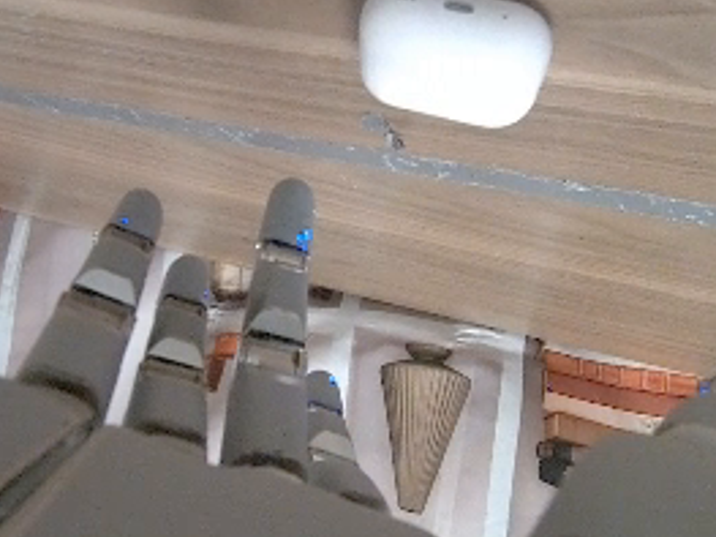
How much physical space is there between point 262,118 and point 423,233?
125 millimetres

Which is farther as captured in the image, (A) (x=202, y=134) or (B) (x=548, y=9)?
(A) (x=202, y=134)

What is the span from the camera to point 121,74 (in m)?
0.295

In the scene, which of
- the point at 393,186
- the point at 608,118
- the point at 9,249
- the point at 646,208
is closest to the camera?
the point at 608,118

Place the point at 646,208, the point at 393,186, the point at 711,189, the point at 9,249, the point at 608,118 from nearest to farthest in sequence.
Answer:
the point at 608,118 < the point at 711,189 < the point at 646,208 < the point at 393,186 < the point at 9,249

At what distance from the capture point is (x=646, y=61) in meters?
0.198

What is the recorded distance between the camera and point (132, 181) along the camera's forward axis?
17.00 inches

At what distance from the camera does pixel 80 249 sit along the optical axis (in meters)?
0.622

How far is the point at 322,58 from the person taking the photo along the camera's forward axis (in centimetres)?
24.0

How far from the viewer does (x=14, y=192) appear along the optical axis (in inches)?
21.69

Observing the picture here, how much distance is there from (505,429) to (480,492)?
0.172 feet

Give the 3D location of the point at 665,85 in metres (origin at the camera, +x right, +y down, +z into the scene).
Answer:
(0.098, -0.053, 0.206)

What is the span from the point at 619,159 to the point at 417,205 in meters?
0.114

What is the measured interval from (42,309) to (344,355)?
12.81 inches

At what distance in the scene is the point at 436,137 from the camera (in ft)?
0.890

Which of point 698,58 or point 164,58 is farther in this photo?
point 164,58

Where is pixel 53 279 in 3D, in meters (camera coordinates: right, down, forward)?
(-0.319, 0.012, 0.617)

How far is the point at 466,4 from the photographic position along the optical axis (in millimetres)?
183

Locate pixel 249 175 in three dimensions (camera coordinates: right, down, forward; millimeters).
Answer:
(-66, -50, 366)

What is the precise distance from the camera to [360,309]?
0.551m

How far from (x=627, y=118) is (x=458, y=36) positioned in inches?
3.11

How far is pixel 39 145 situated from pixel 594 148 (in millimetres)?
362

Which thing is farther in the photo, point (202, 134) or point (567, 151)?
point (202, 134)
